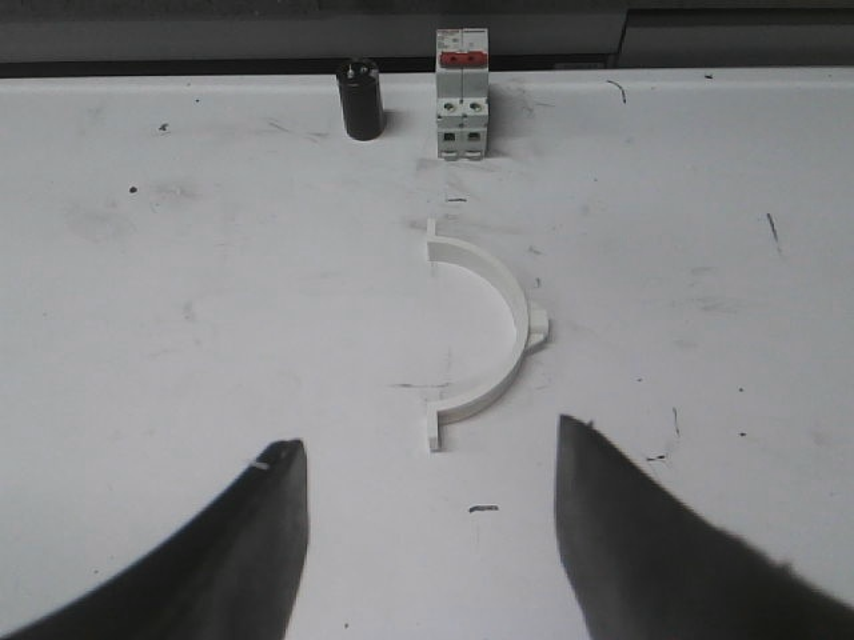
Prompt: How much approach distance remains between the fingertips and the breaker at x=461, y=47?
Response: 37.6 centimeters.

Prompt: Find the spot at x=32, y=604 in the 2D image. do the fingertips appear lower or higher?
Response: In the 2D image, the fingertips appear higher than the spot at x=32, y=604.

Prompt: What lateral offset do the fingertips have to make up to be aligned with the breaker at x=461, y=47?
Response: Probably 2.0 centimeters right.

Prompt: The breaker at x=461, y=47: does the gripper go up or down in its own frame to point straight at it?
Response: The gripper should go up.

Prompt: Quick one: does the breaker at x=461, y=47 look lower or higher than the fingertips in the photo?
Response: In the photo, the breaker at x=461, y=47 appears higher than the fingertips.

